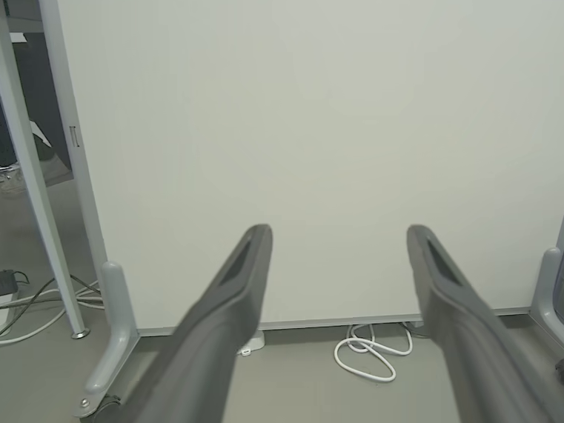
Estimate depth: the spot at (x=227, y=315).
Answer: 3.3 inches
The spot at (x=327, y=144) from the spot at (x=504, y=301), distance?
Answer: 22.6 inches
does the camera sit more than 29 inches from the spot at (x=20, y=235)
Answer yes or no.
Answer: yes
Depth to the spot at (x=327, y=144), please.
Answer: 26.8 inches
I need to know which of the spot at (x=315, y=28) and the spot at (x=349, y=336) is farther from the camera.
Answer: the spot at (x=349, y=336)
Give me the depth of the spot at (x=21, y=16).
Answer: 34.8 inches
